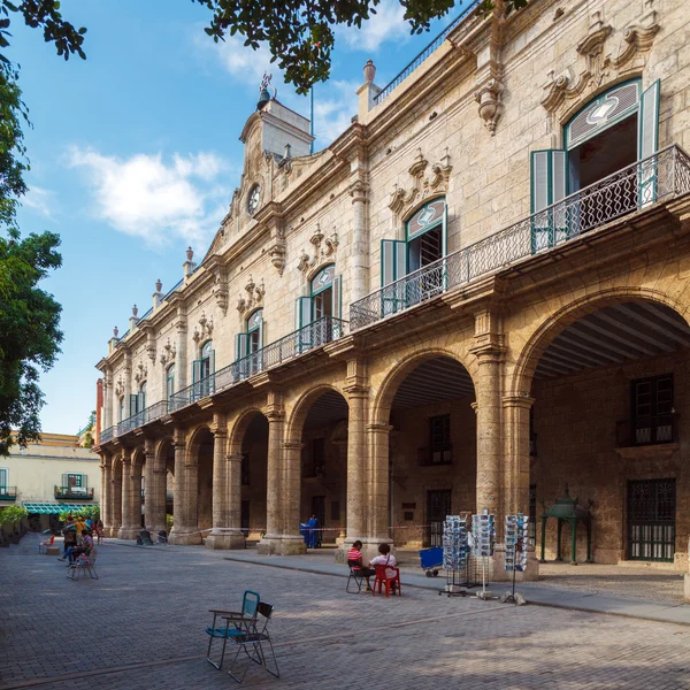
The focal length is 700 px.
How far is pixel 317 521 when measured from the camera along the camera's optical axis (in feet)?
93.9

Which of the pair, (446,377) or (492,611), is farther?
(446,377)

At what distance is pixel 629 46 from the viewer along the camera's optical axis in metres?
12.5

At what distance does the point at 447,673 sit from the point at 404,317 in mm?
9663

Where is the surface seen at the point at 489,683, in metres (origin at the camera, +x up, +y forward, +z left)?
(-3.16, 6.52, -1.35)

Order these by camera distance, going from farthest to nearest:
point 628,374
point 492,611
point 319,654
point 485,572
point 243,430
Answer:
1. point 243,430
2. point 628,374
3. point 485,572
4. point 492,611
5. point 319,654

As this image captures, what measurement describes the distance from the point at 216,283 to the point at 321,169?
359 inches

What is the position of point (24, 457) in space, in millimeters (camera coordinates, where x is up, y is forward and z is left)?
(-8843, 55125, 25258)

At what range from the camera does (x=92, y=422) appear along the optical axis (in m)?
74.4

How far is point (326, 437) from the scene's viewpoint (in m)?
28.1

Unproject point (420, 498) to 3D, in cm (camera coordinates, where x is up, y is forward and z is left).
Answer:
(-507, 2306, -249)

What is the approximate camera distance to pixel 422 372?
18766 mm

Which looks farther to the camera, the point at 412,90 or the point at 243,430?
the point at 243,430

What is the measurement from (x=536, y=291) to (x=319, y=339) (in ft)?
28.6

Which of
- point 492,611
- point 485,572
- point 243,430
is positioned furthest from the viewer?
point 243,430

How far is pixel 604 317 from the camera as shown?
13594 mm

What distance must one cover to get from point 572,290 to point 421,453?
11400 millimetres

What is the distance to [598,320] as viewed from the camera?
45.3ft

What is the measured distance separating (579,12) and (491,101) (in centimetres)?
240

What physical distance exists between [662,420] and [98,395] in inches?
1876

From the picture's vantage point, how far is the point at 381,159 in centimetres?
1902

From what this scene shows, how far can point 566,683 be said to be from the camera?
6.49 m

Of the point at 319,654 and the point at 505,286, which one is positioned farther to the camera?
the point at 505,286
